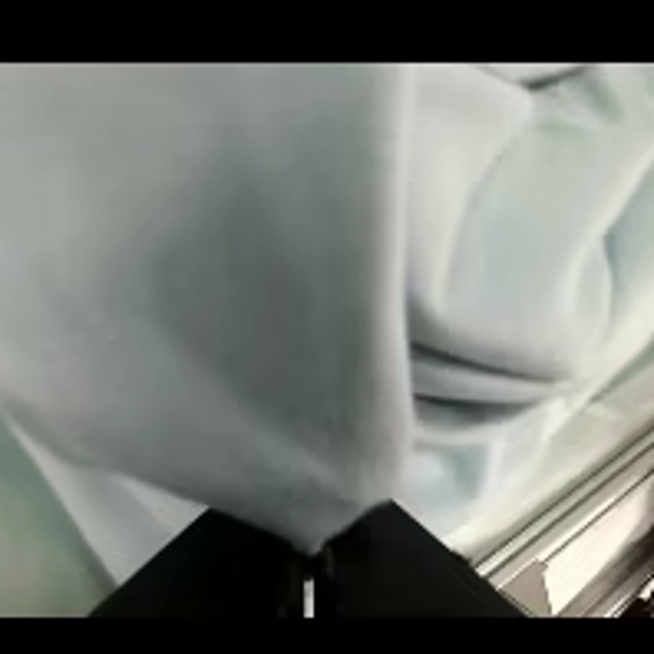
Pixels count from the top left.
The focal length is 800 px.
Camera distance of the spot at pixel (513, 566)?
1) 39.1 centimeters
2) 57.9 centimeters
1)

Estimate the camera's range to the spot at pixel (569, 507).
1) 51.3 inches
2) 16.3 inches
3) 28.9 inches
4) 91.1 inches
2)

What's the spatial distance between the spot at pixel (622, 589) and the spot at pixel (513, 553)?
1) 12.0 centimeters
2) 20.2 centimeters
2)

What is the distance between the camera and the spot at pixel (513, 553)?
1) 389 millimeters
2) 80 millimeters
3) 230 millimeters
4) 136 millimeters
1)

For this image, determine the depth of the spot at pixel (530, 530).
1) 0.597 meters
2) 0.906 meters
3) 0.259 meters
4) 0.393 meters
4)

